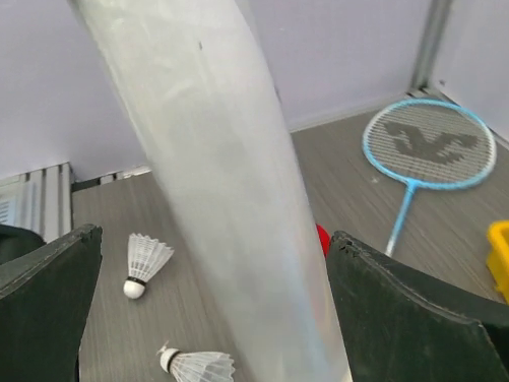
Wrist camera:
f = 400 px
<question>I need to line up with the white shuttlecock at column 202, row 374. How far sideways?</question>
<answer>Roughly 1.4 centimeters left.</answer>
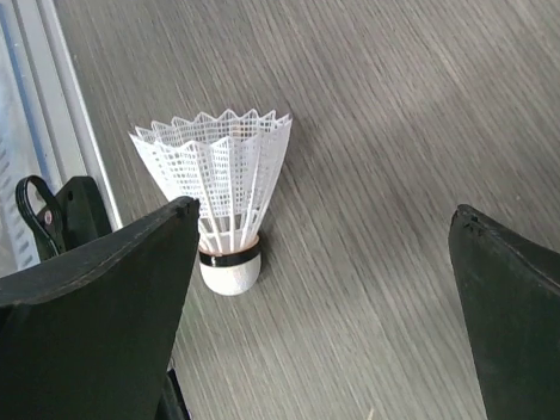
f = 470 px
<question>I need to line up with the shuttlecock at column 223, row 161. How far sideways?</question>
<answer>Roughly 3.6 centimeters left.</answer>
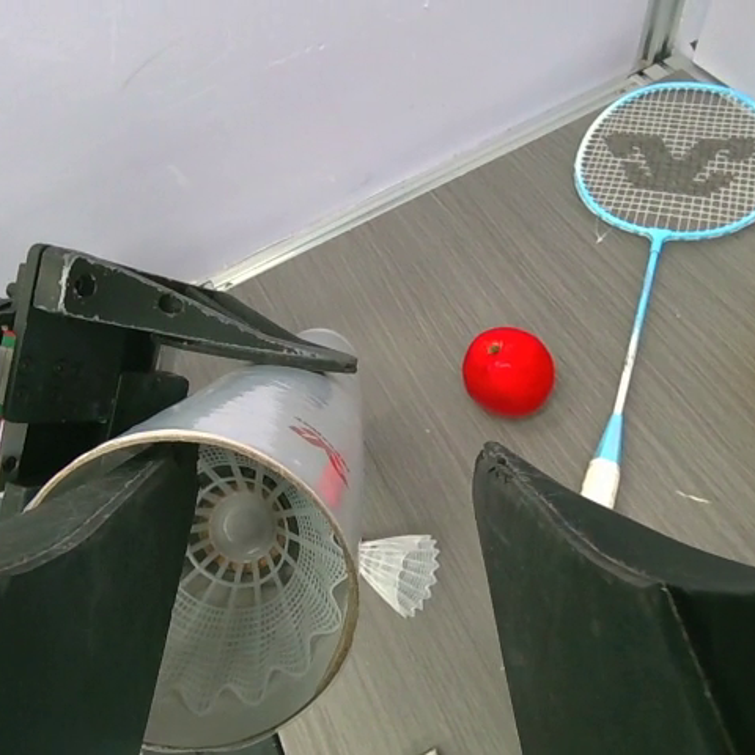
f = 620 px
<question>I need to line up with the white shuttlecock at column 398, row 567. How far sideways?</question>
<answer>Roughly 4.4 centimeters right.</answer>
